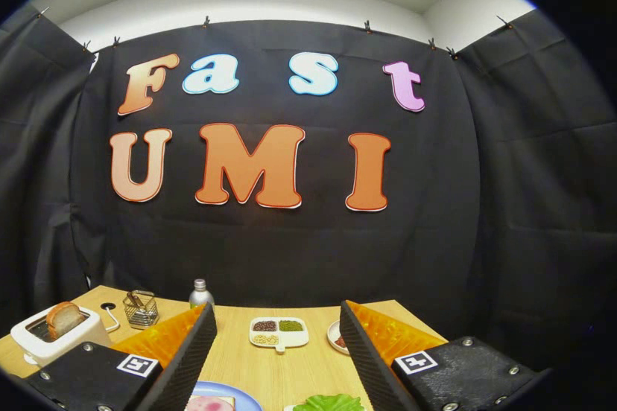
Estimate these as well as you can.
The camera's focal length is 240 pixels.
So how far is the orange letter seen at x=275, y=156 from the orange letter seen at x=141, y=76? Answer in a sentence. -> The segment joining the orange letter seen at x=275, y=156 and the orange letter seen at x=141, y=76 has a length of 76.2 centimetres.
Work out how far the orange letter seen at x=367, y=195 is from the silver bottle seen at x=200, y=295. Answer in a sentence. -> The orange letter seen at x=367, y=195 and the silver bottle seen at x=200, y=295 are 63.5 centimetres apart.
